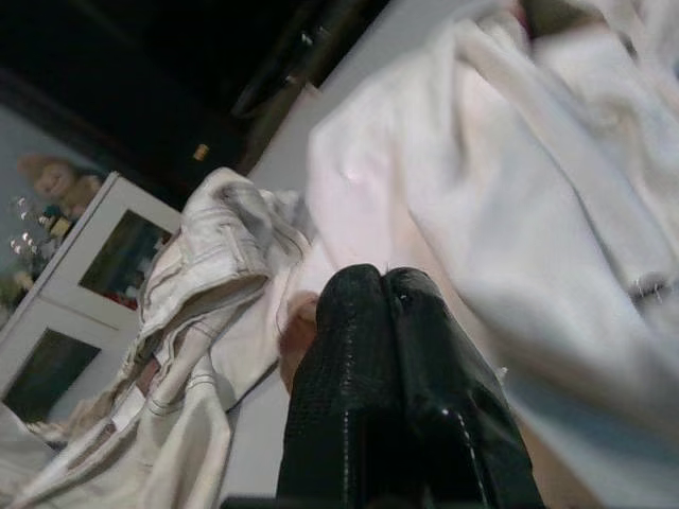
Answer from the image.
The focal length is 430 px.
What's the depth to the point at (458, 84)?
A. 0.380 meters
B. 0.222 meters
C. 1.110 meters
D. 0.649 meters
B
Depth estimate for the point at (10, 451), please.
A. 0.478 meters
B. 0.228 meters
A
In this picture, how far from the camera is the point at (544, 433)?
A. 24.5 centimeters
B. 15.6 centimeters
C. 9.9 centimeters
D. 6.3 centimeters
B
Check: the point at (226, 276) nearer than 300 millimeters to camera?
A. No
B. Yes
A
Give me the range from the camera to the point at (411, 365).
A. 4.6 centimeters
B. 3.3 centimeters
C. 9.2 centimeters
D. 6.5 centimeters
D
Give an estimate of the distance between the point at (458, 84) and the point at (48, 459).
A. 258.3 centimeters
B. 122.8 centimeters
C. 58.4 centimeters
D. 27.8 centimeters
C
